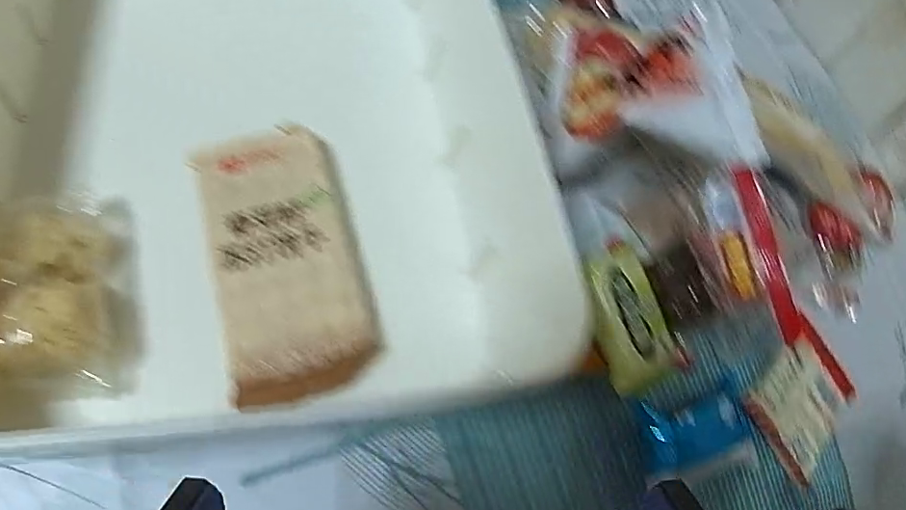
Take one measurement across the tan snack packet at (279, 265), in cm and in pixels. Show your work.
Real size ≈ 6.4 cm
Edges: (217, 278), (358, 250)
Size in the image = √((358 − 217)² + (278 − 250)²) = 144 px
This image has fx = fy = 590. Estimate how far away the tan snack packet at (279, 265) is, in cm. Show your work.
Depth = focal length × real size / size in the image = 590 × 6.4 / 144 = 26.2 cm
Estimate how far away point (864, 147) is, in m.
0.41
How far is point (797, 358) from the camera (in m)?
0.28
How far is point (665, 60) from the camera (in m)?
0.24
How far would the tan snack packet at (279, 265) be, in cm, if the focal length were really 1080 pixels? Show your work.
Depth = focal length × real size / size in the image = 1080 × 6.4 / 144 = 48.0 cm
